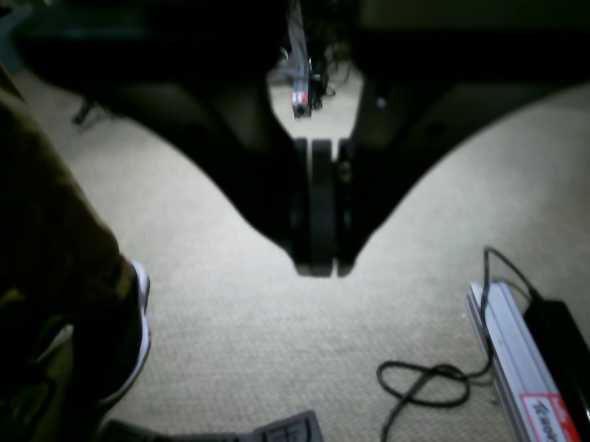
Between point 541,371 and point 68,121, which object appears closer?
point 541,371

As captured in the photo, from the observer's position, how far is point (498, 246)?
0.707 m

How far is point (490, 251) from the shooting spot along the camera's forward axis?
2.297 feet

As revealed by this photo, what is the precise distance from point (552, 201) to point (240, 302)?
0.777 m

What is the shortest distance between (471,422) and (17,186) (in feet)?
2.341

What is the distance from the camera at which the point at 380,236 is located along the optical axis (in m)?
0.788

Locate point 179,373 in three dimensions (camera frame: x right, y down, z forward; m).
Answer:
(-0.206, 0.273, 0.607)

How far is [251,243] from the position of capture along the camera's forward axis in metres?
0.828

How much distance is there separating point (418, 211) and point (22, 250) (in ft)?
2.564

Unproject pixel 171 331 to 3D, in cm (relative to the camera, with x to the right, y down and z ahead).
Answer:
(-24.4, 22.0, 67.2)

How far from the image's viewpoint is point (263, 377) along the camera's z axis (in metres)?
0.579

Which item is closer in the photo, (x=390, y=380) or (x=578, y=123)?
(x=390, y=380)

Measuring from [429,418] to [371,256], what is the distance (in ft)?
1.090

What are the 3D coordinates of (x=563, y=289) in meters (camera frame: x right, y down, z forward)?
(0.510, 0.130, 0.606)

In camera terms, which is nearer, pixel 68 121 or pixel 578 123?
pixel 578 123

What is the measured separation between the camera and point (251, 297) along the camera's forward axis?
0.707 m

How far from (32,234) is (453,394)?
0.670m

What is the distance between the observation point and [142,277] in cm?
76.8

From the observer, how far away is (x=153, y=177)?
112.3cm

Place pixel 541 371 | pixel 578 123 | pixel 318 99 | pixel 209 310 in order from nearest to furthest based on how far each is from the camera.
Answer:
pixel 541 371 < pixel 209 310 < pixel 578 123 < pixel 318 99

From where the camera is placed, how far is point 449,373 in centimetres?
53.7

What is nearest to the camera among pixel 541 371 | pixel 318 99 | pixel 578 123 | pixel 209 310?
pixel 541 371

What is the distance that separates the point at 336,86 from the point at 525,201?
98.0 centimetres
